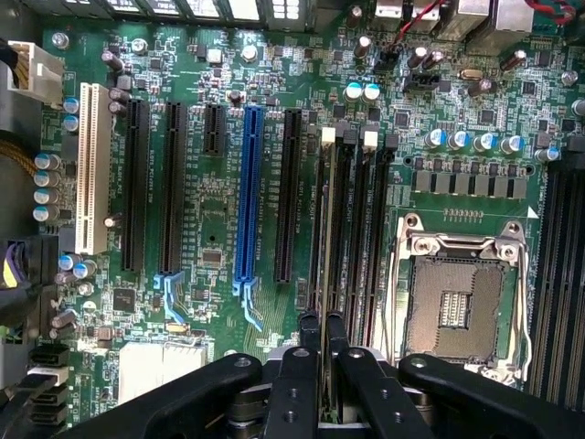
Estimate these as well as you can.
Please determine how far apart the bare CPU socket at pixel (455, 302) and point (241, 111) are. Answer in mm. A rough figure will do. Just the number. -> 155
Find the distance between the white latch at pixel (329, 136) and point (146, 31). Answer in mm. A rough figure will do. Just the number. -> 113
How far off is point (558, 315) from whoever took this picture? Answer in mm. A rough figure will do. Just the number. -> 193
